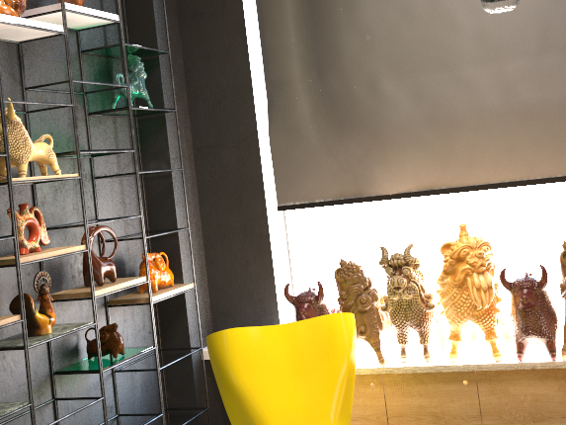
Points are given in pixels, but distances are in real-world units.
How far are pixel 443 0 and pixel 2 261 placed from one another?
2.65 m

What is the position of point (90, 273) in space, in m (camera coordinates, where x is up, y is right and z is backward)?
(-0.27, -0.88, -4.07)

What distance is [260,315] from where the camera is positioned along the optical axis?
523cm

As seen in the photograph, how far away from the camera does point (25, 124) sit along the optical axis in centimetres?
413

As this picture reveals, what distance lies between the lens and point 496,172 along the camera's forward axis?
466 cm

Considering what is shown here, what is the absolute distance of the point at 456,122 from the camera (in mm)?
4705

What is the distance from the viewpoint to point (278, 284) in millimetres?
5217

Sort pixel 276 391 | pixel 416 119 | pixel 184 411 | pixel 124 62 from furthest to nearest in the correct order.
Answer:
pixel 184 411, pixel 416 119, pixel 124 62, pixel 276 391

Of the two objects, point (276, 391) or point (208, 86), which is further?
point (208, 86)

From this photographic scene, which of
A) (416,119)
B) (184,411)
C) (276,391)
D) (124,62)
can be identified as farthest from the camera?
(184,411)

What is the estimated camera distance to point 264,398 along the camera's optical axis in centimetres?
371

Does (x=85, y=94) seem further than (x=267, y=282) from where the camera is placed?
No

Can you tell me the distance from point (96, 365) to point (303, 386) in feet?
3.52

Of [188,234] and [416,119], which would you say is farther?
[188,234]

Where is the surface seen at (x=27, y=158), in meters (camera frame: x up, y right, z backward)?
(0.23, -1.10, -3.76)

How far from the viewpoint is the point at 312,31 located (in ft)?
16.3

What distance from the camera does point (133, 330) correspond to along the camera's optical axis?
192 inches

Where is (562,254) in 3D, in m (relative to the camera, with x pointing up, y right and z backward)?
(-0.19, 1.25, -3.93)

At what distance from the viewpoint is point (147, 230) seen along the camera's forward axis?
508 cm

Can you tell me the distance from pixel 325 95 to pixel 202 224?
3.60 feet

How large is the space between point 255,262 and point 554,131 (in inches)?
73.5

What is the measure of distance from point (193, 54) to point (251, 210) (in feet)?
3.31

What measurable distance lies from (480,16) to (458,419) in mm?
2075
